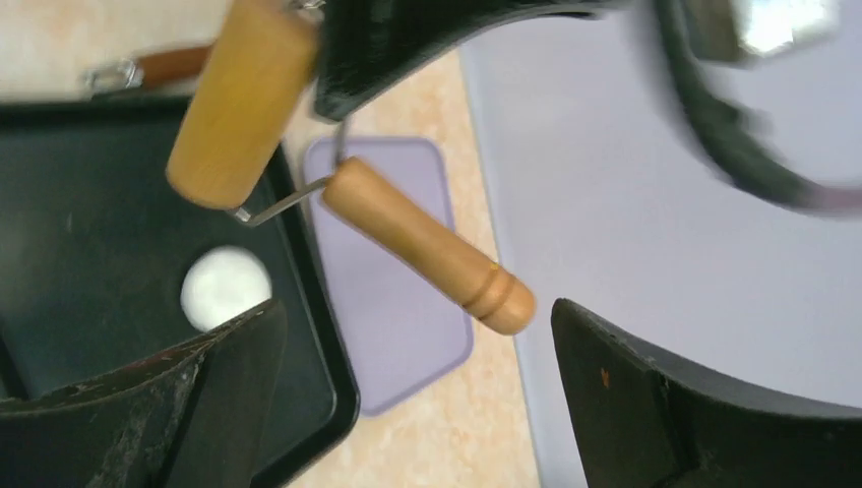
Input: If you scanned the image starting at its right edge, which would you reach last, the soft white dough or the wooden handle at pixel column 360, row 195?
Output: the soft white dough
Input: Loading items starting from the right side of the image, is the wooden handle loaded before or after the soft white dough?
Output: before
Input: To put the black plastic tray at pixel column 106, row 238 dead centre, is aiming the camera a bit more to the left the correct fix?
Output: yes
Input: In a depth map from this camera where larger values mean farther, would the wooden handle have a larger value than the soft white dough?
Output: no
